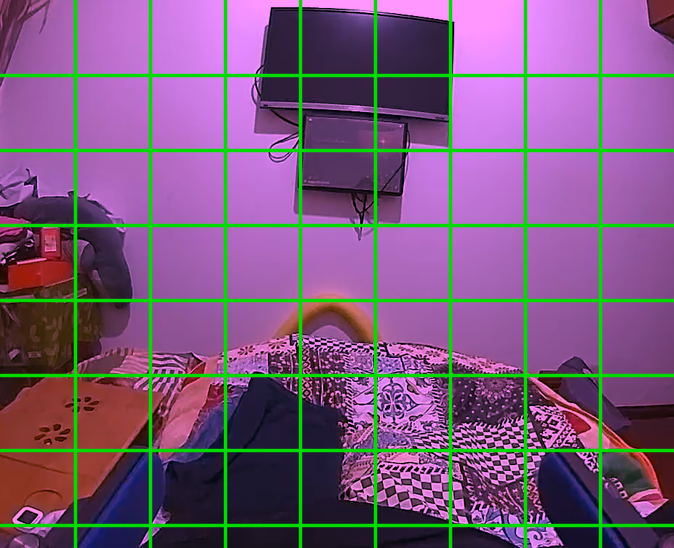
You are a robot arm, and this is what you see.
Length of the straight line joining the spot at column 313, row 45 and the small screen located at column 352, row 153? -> 47 cm
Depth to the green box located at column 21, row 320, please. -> 133 cm
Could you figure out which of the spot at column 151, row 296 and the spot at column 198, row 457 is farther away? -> the spot at column 151, row 296
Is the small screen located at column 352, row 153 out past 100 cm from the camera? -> yes
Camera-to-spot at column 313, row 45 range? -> 159 cm
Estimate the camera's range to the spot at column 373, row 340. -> 180 cm
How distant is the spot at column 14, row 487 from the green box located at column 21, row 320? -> 104 cm
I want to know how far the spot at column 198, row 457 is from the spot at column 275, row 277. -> 120 cm
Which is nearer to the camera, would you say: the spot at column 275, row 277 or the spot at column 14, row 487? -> the spot at column 14, row 487
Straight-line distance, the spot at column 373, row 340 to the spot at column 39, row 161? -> 173 cm
